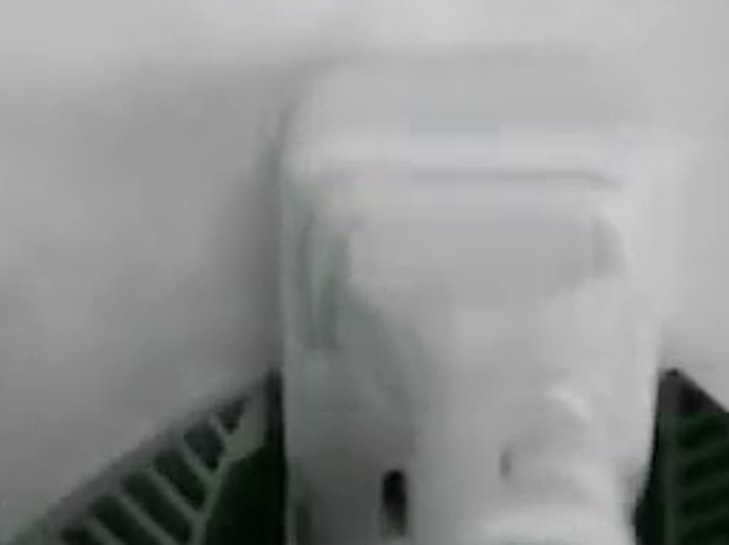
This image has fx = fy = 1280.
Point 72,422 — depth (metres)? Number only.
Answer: 0.13
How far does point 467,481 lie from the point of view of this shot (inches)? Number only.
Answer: 4
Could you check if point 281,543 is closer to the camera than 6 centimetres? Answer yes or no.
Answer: no
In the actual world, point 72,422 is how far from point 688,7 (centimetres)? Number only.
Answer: 7
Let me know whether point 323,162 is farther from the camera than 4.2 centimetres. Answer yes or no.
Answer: yes
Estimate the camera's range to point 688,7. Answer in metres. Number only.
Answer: 0.11
